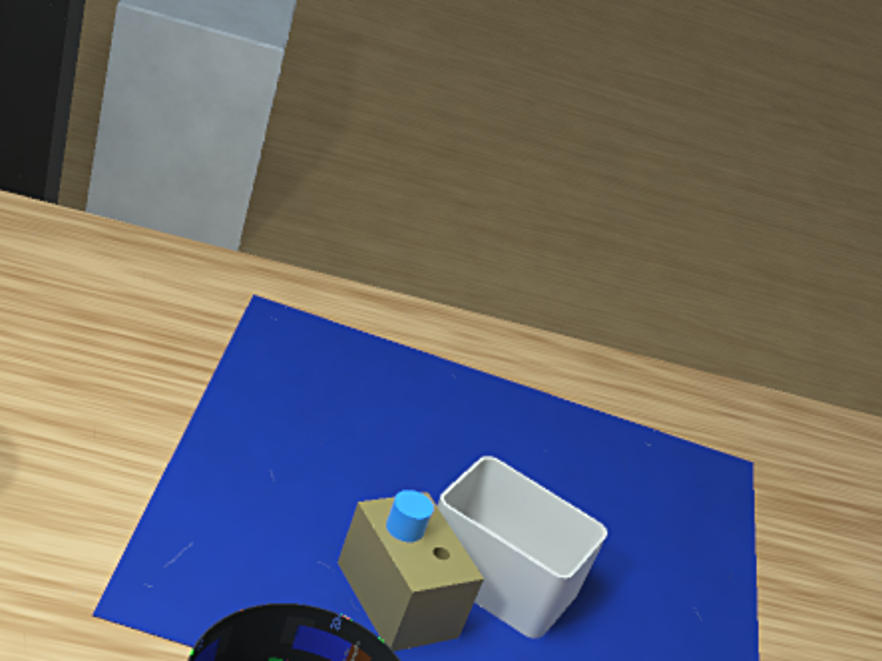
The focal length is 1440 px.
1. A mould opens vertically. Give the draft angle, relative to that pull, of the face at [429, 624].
0°
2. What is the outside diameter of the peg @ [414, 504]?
2.6 cm
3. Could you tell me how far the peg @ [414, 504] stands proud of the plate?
2.2 cm
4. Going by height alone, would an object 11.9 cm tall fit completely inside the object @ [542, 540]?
no
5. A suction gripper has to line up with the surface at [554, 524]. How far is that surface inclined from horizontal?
90°
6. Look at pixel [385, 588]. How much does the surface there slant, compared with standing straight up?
0°
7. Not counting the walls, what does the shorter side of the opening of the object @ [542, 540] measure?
7.0 cm
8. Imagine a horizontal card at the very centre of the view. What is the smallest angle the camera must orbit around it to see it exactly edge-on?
33°
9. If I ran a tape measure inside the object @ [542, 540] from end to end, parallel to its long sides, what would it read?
10.3 cm
